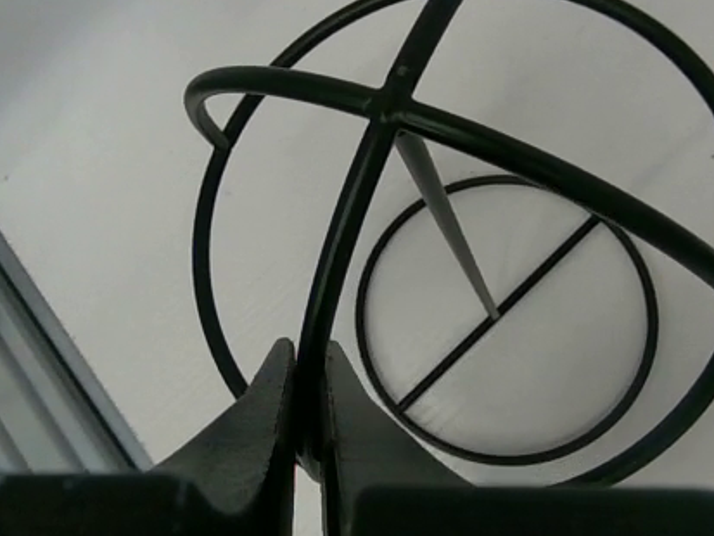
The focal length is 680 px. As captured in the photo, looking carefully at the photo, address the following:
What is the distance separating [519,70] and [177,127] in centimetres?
20.1

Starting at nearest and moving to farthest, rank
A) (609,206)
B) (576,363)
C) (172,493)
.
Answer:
(172,493) → (609,206) → (576,363)

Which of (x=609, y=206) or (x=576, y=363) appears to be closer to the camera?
(x=609, y=206)

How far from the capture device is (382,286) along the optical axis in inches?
14.20

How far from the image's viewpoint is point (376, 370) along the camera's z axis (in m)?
0.352

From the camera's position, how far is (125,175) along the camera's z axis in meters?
0.410

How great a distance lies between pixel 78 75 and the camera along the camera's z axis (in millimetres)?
432

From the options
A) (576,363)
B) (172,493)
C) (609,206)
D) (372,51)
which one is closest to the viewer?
(172,493)

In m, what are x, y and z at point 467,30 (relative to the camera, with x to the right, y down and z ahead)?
(0.060, -0.131, 0.376)

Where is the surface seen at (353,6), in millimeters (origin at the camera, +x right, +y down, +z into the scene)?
(-2, -145, 374)

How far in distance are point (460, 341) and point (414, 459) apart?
26.5cm

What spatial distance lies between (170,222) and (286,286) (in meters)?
0.084

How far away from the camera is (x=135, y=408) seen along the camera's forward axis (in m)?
0.379

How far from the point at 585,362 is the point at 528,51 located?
166 millimetres

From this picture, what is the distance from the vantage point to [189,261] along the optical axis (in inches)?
15.30

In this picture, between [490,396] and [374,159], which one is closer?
[374,159]

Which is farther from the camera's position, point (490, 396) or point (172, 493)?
point (490, 396)

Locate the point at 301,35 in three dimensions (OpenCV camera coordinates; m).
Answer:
(-0.032, -0.132, 0.384)

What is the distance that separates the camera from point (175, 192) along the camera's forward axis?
1.309ft

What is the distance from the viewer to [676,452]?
0.315 meters

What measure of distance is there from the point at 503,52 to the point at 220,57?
0.550 feet

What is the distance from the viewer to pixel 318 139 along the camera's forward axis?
1.261ft

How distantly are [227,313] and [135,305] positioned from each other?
0.195 ft
